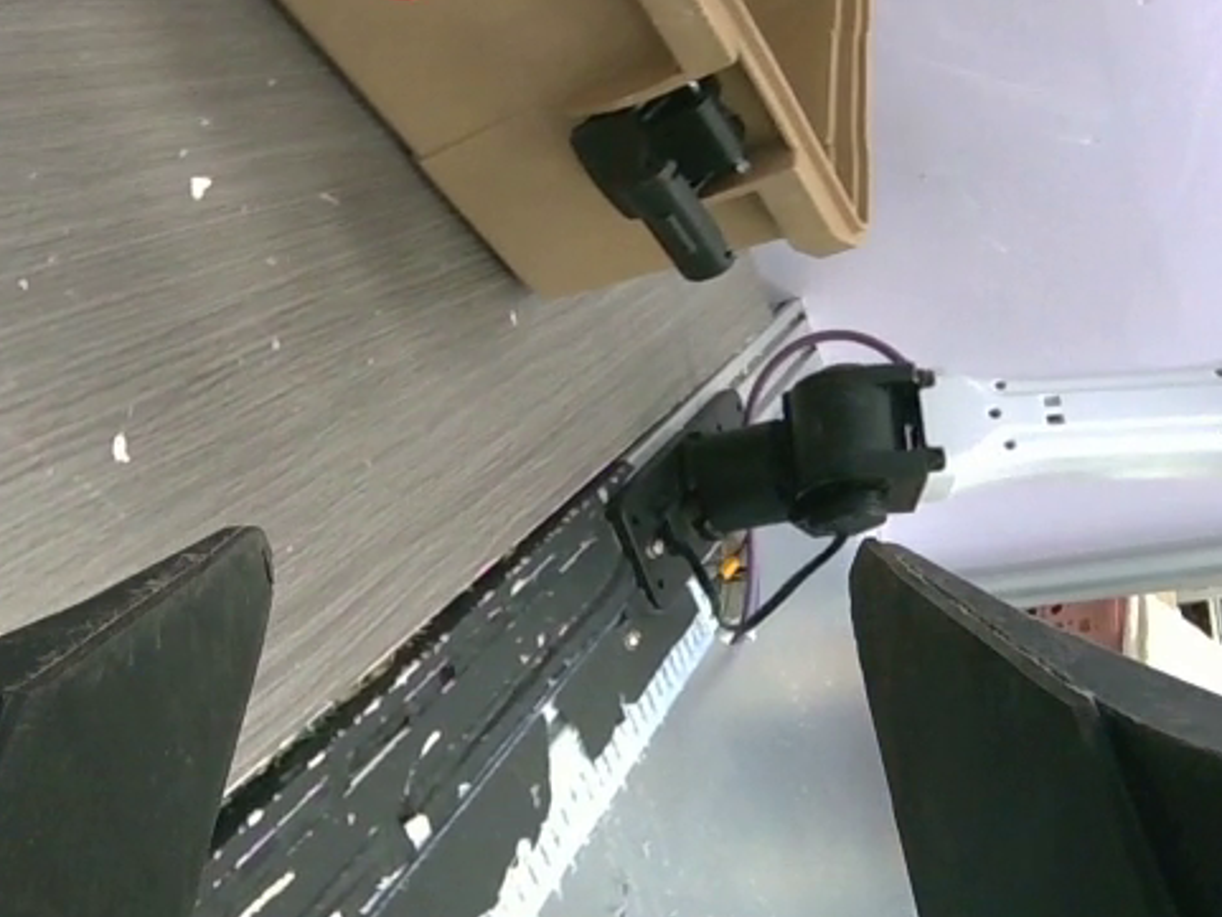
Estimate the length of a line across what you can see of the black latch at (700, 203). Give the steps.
Physical span ≈ 7.1 cm
Endpoints: (638, 104), (734, 257)
Span in pixels = sqrt((734 - 638)^2 + (257 - 104)^2) = 181 px
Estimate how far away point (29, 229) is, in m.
0.30
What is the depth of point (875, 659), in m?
0.14
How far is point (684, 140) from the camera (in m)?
0.38
